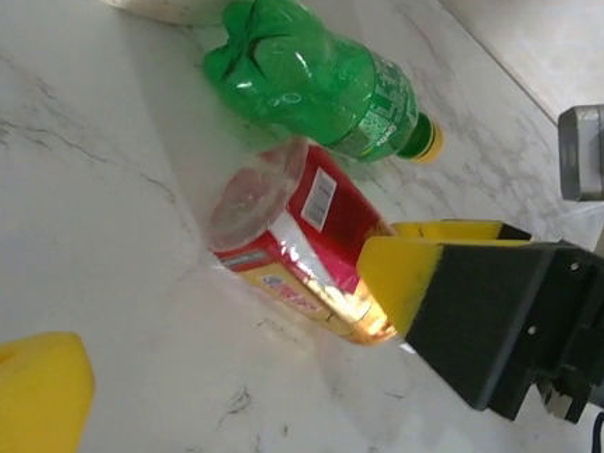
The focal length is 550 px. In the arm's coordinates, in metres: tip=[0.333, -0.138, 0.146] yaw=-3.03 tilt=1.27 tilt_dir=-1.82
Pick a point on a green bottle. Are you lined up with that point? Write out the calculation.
Green bottle: at (294, 76)
Spot straight below the gripper: (41, 442)
Error right in the picture ≈ 0.042 m
Error up in the picture ≈ 0.157 m
Picture right, in the arm's axes = (cos(yaw), sin(yaw)) = (cos(-3.03), sin(-3.03)) = (-0.994, -0.111)
Picture up, in the arm's axes = (-sin(yaw), cos(yaw)) = (0.111, -0.994)
Move = error right × picture right + error up × picture up = 0.042 × (-0.994, -0.111) + 0.157 × (0.111, -0.994) = (-0.024, -0.161) m
New position = tip + move = (0.333, -0.138) + (-0.024, -0.161) = (0.309, -0.299) m
Distance to move = √((-0.024)² + (-0.161)²) = 0.163 m
Lined up (within 0.02 m)? 0.163 ≥ 0.02, so no
